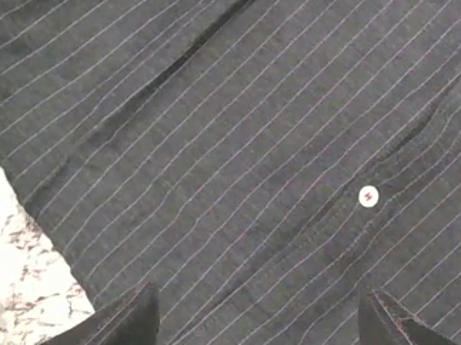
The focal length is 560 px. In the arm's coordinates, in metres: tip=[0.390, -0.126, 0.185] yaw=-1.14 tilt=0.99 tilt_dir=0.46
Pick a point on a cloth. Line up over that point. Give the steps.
Cloth: pixel (440, 93)
Spot straight below the gripper: (286, 293)
Gap right in the picture: about 0.085 m
Gap up in the picture: about 0.109 m
Picture right, in the arm's axes = (cos(yaw), sin(yaw)) = (cos(-1.14), sin(-1.14)) = (0.418, -0.909)
Picture up, in the arm's axes = (-sin(yaw), cos(yaw)) = (0.909, 0.418)
Move = gap right * picture right + gap up * picture up = 0.085 * (0.418, -0.909) + 0.109 * (0.909, 0.418) = (0.135, -0.032) m
New position = tip + move = (0.390, -0.126) + (0.135, -0.032) = (0.525, -0.158) m
Length of the move = sqrt(0.135^2 + (-0.032)^2) = 0.139 m
Lined up already (within 0.02 m)? 0.139 >= 0.02, so no
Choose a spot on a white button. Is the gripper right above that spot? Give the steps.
White button: pixel (367, 196)
Spot straight below the gripper: (286, 293)
Gap right in the picture: about 0.044 m
Gap up in the picture: about 0.053 m
Picture right, in the arm's axes = (cos(yaw), sin(yaw)) = (cos(-1.14), sin(-1.14)) = (0.418, -0.909)
Picture up, in the arm's axes = (-sin(yaw), cos(yaw)) = (0.909, 0.418)
Move = gap right * picture right + gap up * picture up = 0.044 * (0.418, -0.909) + 0.053 * (0.909, 0.418) = (0.067, -0.018) m
New position = tip + move = (0.390, -0.126) + (0.067, -0.018) = (0.457, -0.144) m
Length of the move = sqrt(0.067^2 + (-0.018)^2) = 0.069 m
Lined up (within 0.02 m)? 0.069 >= 0.02, so no
